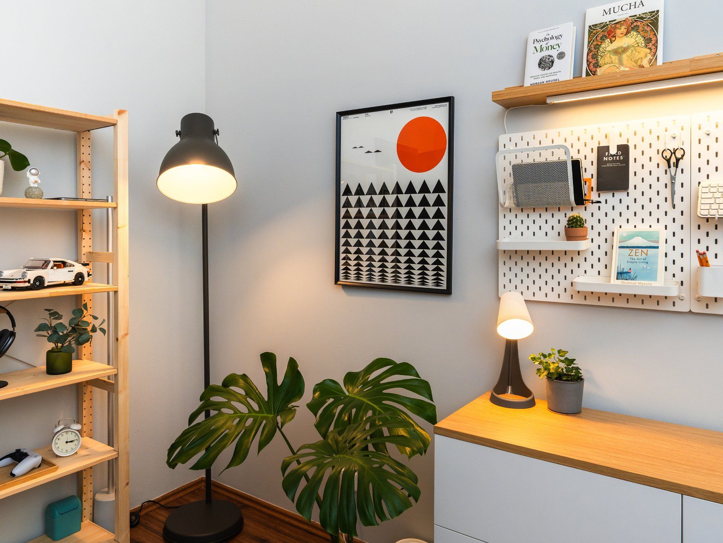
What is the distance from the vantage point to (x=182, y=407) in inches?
106

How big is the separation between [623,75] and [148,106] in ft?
6.88

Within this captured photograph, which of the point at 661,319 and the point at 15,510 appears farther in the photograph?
the point at 15,510

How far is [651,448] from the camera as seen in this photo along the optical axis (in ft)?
4.31

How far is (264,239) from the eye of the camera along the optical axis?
8.22 ft

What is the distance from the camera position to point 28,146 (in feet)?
6.64

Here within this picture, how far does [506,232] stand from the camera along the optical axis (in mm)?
1781

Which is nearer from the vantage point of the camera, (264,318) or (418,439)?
(418,439)

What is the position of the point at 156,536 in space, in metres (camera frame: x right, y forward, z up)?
(-0.92, 2.24, -1.18)

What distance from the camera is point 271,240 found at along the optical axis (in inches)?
97.5

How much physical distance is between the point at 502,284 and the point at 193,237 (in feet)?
5.60

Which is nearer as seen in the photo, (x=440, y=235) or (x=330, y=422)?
(x=330, y=422)

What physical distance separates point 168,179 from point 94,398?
1.06m

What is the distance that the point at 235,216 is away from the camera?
2.63 m

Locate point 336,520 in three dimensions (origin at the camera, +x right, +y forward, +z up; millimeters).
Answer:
(-63, 1257, -623)

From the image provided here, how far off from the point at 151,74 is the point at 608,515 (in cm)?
259

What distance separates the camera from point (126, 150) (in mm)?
1999

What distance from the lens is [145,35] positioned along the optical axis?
245cm

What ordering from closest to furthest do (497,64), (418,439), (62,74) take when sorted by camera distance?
(418,439) → (497,64) → (62,74)

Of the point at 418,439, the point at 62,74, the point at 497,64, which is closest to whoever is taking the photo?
the point at 418,439

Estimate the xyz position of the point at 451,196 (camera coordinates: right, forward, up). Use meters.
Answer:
(0.34, 1.92, 0.29)

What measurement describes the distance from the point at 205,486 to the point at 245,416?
1209mm

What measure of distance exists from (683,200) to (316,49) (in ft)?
5.33
